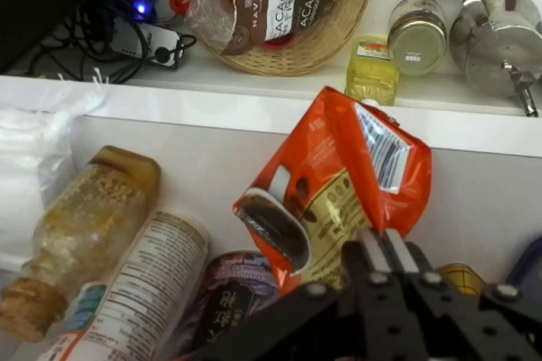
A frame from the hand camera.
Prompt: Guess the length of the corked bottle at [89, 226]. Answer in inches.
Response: About 4.7 inches

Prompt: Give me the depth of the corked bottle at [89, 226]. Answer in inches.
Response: About 8.8 inches

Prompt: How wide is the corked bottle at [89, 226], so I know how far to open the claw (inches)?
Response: About 1.7 inches

